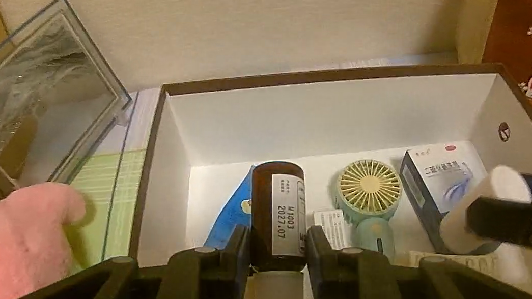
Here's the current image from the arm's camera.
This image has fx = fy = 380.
Question: Which one's nearer, the brown bottle or the box seen at (319,120)?
A. the box
B. the brown bottle
Answer: B

Question: Planning a pinch grasp on the brown bottle: how wide is it?
A. 4.2 cm
B. 7.8 cm
C. 2.2 cm
D. 1.2 cm
Answer: C

